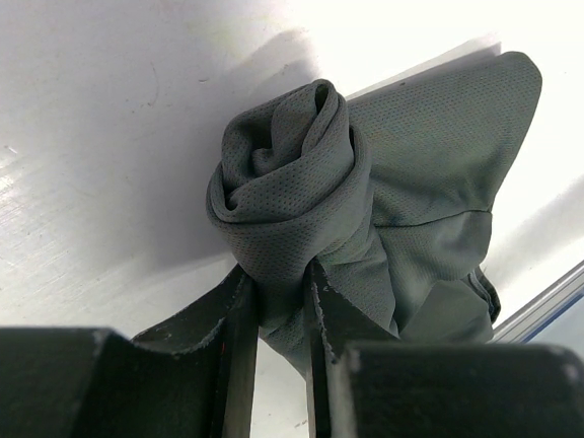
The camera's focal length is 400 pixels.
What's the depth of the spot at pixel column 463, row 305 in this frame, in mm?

242 mm from the camera.

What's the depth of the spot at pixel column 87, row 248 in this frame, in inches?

Its depth is about 5.0 in.

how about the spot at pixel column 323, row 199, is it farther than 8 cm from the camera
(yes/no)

yes

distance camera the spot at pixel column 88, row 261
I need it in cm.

Around 12.8 cm.

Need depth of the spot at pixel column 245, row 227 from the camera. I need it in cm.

The spot at pixel column 245, row 227 sits about 11.5 cm away.

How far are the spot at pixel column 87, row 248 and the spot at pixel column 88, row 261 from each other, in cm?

0.5 cm

